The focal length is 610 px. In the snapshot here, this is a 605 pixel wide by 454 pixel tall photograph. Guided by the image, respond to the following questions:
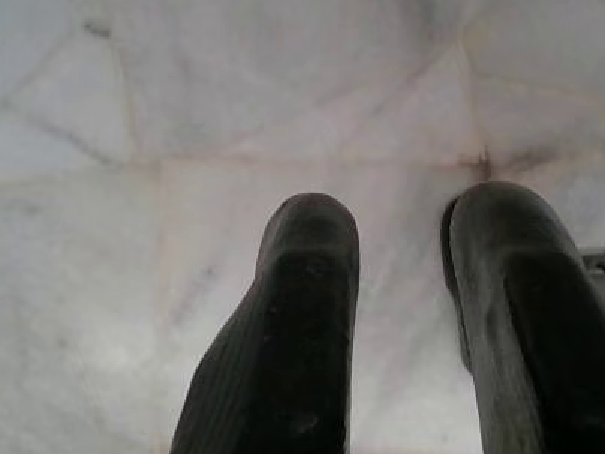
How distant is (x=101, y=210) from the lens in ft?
2.383

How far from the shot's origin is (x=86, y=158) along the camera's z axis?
2.381ft

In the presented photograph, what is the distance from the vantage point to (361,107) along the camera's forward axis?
0.664 m

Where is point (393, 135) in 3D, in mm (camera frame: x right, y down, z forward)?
(100, -101, 660)

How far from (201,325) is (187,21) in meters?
0.346

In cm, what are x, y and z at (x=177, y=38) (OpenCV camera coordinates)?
(-14.2, -21.5, 69.8)

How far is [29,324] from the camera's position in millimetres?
753

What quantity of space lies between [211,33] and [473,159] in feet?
1.070

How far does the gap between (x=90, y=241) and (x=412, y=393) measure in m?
0.405

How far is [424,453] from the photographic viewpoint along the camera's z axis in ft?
2.213

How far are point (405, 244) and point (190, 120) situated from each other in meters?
0.279

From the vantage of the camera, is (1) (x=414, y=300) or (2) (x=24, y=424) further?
(2) (x=24, y=424)

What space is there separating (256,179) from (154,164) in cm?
12.0

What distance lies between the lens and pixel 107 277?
0.730 metres

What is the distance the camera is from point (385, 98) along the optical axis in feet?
2.163

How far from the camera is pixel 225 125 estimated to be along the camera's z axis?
27.29 inches

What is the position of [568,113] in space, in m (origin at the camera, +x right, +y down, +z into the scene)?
(0.287, -0.123, 0.627)

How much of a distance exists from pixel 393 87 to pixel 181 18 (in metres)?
0.254

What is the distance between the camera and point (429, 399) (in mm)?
669

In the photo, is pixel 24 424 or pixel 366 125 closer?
pixel 366 125
